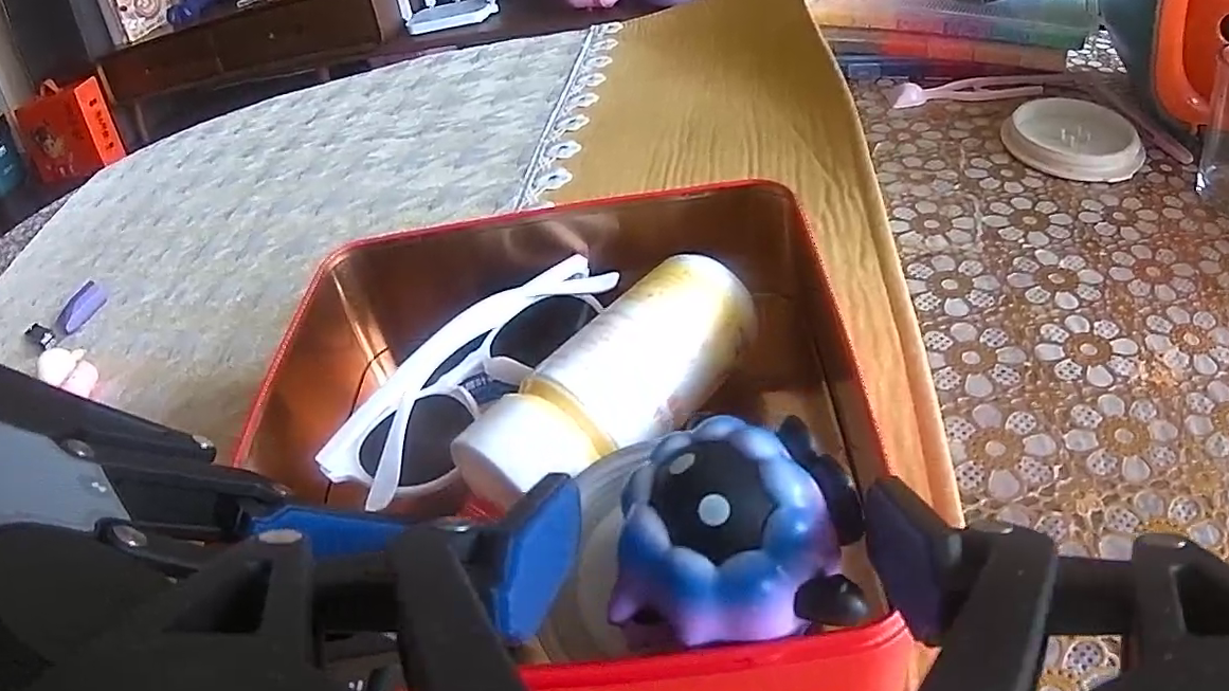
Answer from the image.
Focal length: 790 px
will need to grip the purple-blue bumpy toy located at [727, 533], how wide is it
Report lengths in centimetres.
~4.3 centimetres
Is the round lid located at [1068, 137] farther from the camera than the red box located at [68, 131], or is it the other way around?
the red box
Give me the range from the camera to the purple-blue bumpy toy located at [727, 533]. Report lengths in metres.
~0.146 metres
